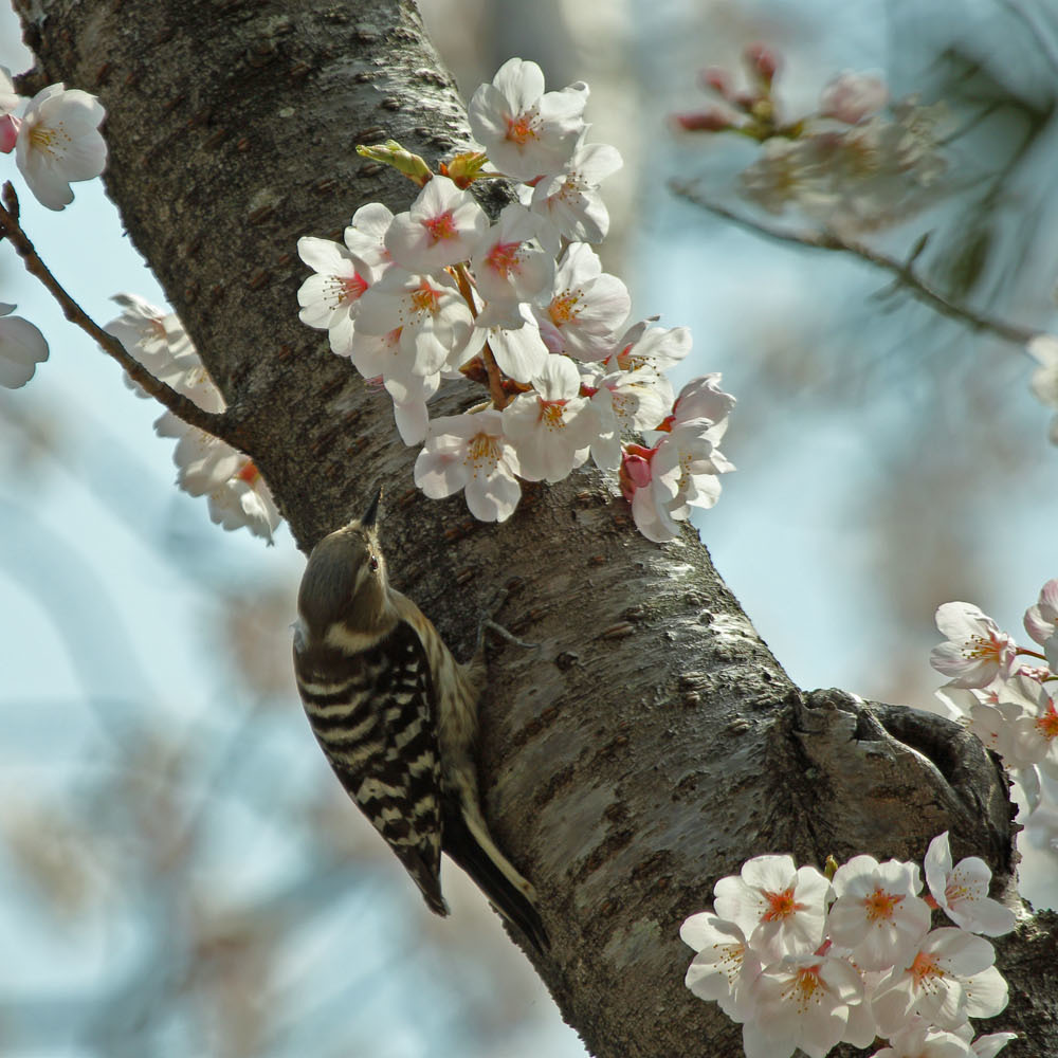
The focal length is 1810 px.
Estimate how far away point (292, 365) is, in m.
0.584
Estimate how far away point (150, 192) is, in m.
0.608
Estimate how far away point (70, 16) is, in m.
0.617
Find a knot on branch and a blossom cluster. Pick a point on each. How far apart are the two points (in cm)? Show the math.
Knot on branch: at (888, 781), depth ≈ 49.9 cm
Blossom cluster: at (516, 321), depth ≈ 47.1 cm
Difference across the image ≈ 16.1 cm
Depth difference = 49.9 − 47.1 = 2.8 cm
Total distance = √(difference across the image² + depth difference²) = √(16.1² + 2.8²) = 16.3 cm
